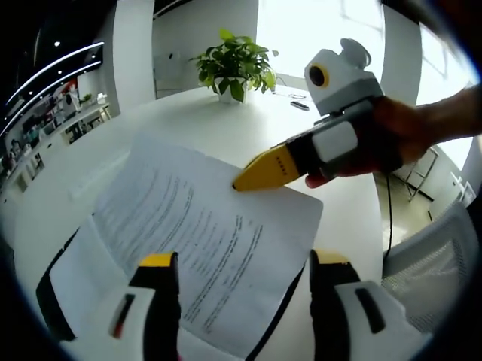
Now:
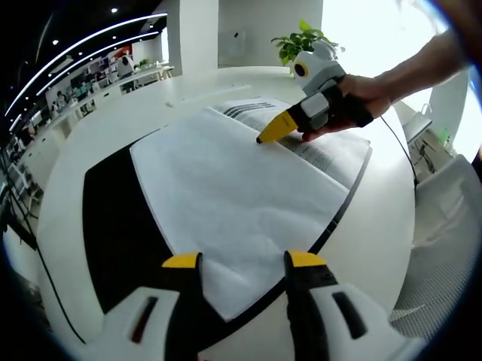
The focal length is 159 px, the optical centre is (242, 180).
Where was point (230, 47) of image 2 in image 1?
[166, 70]
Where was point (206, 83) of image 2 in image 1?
[113, 141]
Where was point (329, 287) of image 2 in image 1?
on the gripper
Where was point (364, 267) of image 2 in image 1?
out of view
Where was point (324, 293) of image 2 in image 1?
on the gripper
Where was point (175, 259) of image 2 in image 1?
on the gripper
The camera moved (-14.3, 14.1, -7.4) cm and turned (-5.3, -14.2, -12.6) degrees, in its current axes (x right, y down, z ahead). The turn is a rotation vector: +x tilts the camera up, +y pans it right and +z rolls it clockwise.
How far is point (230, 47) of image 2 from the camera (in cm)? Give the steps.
Match in image 1: (166, 70)
Lens distortion: too large to triangulate
Depth ≈ 242.0 cm
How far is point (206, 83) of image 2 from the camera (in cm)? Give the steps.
Match in image 1: (113, 141)
Lens distortion: too large to triangulate
Depth ≈ 54.6 cm
